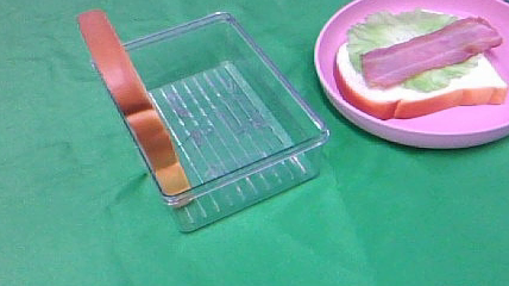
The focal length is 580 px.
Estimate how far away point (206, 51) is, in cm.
56.2
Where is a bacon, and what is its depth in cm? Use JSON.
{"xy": [389, 67], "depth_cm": 50.1}
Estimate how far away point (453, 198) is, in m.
0.45
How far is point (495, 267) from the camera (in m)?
0.41
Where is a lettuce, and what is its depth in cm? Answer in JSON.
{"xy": [383, 29], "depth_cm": 55.3}
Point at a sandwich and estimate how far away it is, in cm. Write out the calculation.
Pixel: (415, 62)
Edge pixels: (334, 70), (487, 57)
Size in the image = √((487 - 334)² + (70 - 57)²) = 154 px
True size ≈ 13.4 cm
Depth = focal length · true size / size in the image = 580 · 13.4 / 154 = 50.5 cm
